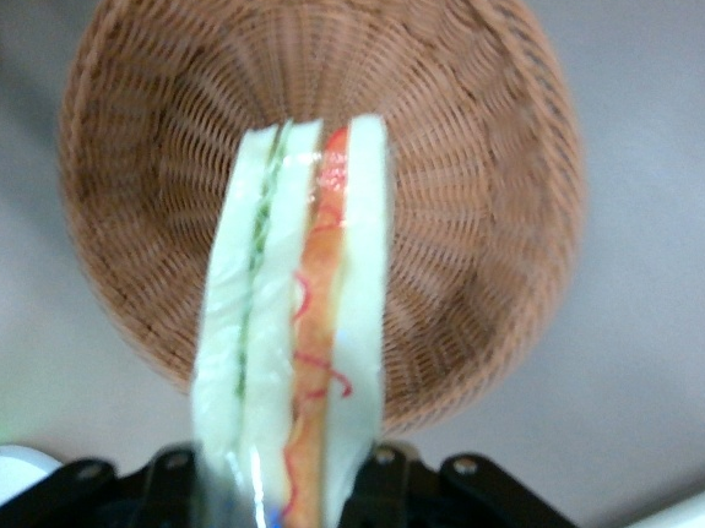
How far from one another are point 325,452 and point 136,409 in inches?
13.74

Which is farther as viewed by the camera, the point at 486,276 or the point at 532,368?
the point at 532,368

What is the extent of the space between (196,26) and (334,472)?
25.9cm

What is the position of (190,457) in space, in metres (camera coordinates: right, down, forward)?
(-0.041, 0.049, 0.119)

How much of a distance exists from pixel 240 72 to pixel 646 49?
22.5cm

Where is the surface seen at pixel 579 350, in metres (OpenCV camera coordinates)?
(0.148, 0.057, 0.309)

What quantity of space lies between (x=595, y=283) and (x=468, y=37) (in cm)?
16.7

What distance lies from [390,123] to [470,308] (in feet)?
0.389

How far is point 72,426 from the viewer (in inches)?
16.78

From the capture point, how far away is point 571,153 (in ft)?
0.729

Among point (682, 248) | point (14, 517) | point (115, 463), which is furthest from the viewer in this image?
point (115, 463)

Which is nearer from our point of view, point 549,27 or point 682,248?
point 549,27

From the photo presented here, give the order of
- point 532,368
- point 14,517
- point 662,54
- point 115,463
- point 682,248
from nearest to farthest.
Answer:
1. point 14,517
2. point 662,54
3. point 682,248
4. point 532,368
5. point 115,463

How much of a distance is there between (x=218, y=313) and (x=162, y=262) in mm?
213

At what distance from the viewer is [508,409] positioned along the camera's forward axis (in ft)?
1.095

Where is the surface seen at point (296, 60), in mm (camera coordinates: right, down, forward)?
(-33, -119, 275)

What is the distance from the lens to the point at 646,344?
0.982 feet

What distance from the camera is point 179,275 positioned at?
1.078 ft

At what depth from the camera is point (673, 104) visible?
0.840 feet

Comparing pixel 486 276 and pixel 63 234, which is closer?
pixel 486 276

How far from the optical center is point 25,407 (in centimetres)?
43.1

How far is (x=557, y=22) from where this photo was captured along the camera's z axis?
255 millimetres

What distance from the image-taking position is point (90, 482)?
0.345 ft
